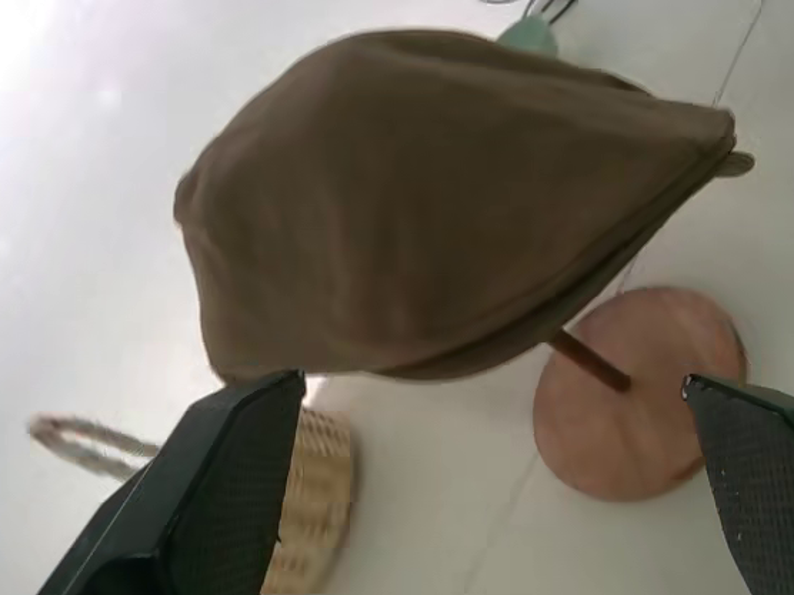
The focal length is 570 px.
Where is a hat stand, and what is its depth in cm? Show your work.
Location: (614, 428)
Opposite edges: (584, 491), (680, 288)
Apparent size = sqrt((680 - 584)**2 + (491 - 288)**2) = 225 px
Physical size ~ 13.8 cm
Distance = focal length * physical size / apparent size = 570 * 13.8 / 225 = 35.0 cm
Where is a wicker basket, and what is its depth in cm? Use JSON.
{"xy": [319, 488], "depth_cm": 50.9}
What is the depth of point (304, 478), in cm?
50.6
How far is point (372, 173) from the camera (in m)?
0.17
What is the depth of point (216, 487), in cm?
6.7
